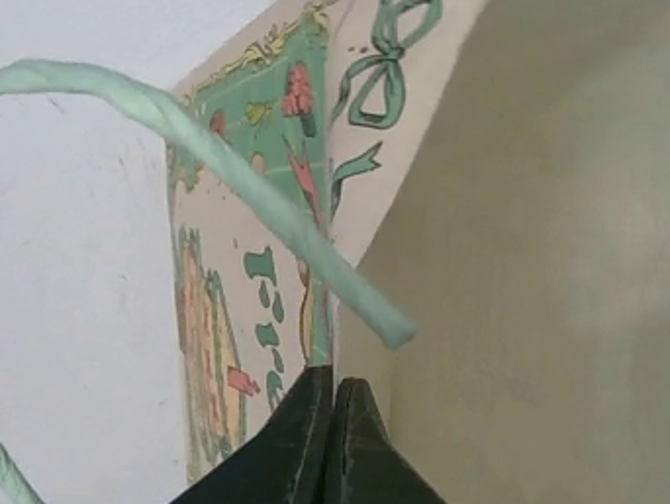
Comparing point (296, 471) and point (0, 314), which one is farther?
point (0, 314)

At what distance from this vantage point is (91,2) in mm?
479

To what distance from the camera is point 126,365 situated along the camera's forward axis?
1.551 ft

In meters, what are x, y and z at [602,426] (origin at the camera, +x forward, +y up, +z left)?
(0.261, -0.061, -0.093)

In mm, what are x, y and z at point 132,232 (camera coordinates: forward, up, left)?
(471, 11, 122)

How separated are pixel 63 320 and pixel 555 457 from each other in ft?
1.104

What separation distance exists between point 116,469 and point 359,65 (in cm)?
39.6

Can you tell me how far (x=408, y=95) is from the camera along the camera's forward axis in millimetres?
136

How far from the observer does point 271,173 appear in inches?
6.58

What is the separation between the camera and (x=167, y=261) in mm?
464

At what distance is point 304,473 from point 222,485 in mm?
10

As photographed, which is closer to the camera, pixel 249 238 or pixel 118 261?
pixel 249 238

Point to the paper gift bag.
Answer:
(661, 216)

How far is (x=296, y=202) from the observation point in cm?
15.3

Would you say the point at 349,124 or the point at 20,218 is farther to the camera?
the point at 20,218

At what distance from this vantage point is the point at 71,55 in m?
0.484

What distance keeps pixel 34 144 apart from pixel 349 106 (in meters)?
0.400

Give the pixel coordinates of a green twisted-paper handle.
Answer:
(36, 89)

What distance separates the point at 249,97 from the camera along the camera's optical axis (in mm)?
183
